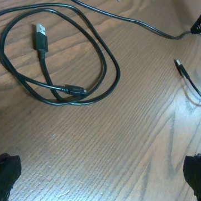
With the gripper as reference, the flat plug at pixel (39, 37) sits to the left.
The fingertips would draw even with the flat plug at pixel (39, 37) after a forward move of 6.1 in.
